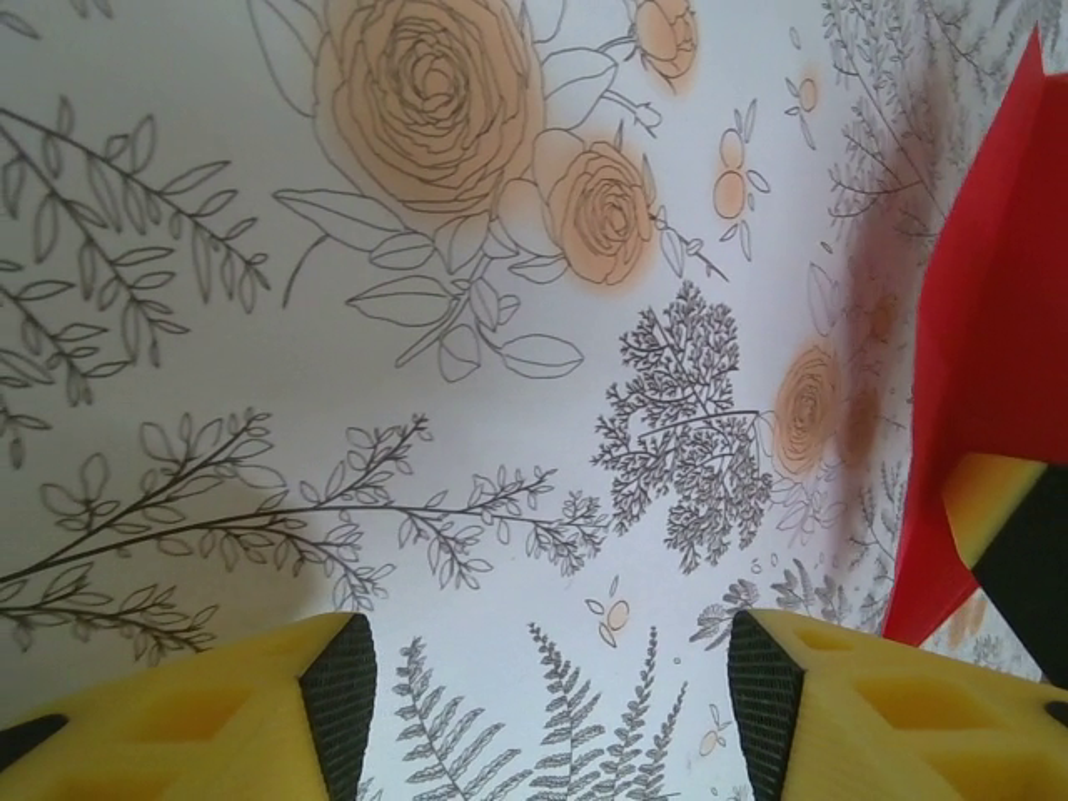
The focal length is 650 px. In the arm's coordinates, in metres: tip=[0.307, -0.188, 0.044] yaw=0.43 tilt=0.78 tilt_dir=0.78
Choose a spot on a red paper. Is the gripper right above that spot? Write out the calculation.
Red paper: at (985, 317)
Spot straight below the gripper: (436, 572)
Error right in the picture ≈ 0.186 m
Error up in the picture ≈ 0.034 m
Picture right, in the arm's axes = (cos(yaw), sin(yaw)) = (cos(0.43), sin(0.43)) = (0.909, 0.417)
Picture up, in the arm's axes = (-sin(yaw), cos(yaw)) = (-0.417, 0.909)
Move = error right × picture right + error up × picture up = 0.186 × (0.909, 0.417) + 0.034 × (-0.417, 0.909) = (0.155, 0.108) m
Goal = tip + move = (0.307, -0.188) + (0.155, 0.108) = (0.462, -0.080) m
Distance to move = √(0.155² + 0.108²) = 0.189 m
Lined up (within 0.02 m)? 0.189 ≥ 0.02, so no
